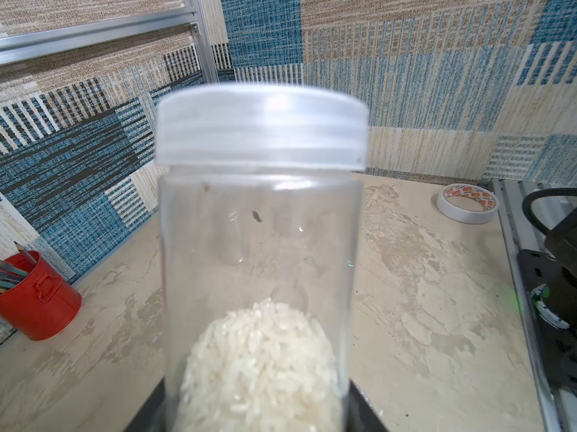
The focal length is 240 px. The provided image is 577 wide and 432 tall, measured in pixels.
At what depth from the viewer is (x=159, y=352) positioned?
1.125 feet

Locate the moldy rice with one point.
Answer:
[260, 366]

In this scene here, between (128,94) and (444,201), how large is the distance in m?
0.70

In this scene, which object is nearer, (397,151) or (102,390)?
(102,390)

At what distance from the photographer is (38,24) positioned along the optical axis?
1.138ft

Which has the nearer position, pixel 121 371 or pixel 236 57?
pixel 121 371

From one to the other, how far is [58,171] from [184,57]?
0.42m

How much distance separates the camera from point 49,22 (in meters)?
0.36

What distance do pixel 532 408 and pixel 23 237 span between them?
0.77 metres

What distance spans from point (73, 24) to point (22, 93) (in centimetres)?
15.2

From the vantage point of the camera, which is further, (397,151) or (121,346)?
(397,151)

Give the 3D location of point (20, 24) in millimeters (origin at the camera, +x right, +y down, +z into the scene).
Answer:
(-430, -289, 328)

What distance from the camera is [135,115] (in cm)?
53.4

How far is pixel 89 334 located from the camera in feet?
1.20

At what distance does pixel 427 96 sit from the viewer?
544 mm

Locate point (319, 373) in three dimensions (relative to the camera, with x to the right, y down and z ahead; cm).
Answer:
(0.8, 3.8, 6.6)

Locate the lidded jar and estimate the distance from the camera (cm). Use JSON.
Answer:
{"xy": [260, 242], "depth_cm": 6.5}

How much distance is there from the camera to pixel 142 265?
1.481ft

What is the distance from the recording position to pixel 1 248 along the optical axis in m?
0.37
